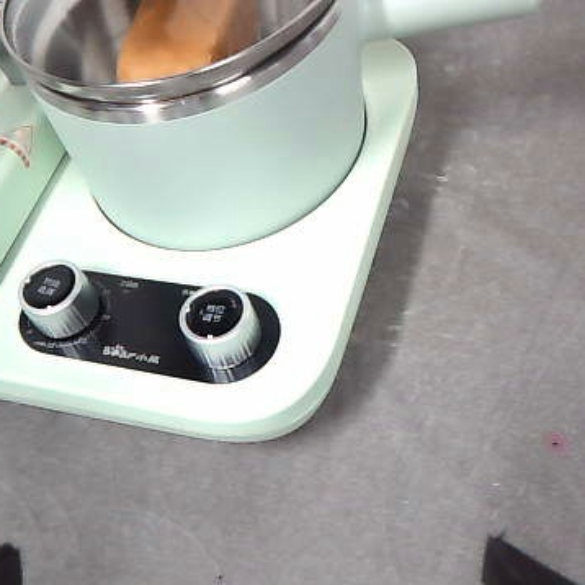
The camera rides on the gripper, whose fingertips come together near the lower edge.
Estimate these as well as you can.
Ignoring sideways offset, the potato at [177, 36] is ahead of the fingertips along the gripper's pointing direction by 25.4 cm.
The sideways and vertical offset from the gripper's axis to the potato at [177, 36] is 3.3 cm to the left and 9.9 cm up.
